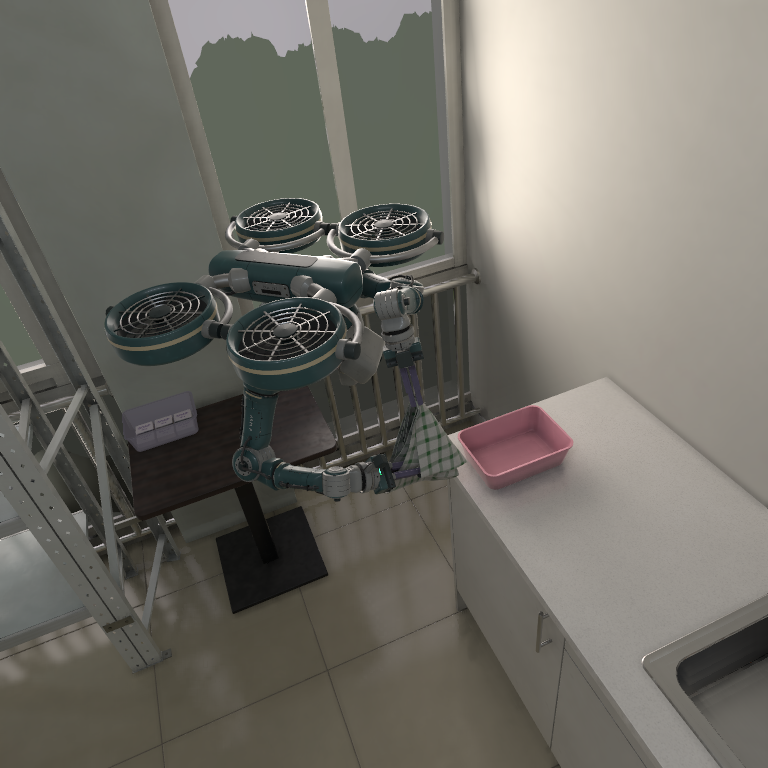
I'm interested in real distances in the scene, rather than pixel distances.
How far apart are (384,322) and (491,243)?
127.8 cm

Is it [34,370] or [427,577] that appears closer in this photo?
[34,370]

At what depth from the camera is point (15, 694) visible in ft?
7.571

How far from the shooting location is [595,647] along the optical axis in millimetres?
1280

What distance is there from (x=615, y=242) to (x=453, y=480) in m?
0.834

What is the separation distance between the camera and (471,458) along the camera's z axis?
5.494 feet

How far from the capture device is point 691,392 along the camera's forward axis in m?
1.626

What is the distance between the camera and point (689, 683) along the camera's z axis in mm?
1313

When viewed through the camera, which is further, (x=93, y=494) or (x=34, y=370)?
(x=93, y=494)

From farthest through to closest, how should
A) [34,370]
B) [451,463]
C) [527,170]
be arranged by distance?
[34,370]
[527,170]
[451,463]

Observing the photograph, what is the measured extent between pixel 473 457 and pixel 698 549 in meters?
0.570

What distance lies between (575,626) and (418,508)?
1497 mm

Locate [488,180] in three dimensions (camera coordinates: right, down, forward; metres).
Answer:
(0.388, -0.756, 2.278)

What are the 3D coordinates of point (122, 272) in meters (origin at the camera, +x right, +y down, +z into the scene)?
(-0.862, -0.368, 2.021)

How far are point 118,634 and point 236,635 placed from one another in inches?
17.18

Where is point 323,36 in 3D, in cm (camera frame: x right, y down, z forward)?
(-19.6, -112.3, 198.2)

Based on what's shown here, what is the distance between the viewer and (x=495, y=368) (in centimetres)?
275.5

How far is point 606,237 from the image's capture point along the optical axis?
5.742 feet

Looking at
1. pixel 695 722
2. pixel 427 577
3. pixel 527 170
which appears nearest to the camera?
pixel 695 722

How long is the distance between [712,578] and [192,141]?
1.941m

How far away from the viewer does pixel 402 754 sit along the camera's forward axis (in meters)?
1.996

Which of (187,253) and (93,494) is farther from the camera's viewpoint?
(93,494)

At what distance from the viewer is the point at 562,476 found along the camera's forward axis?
65.21 inches
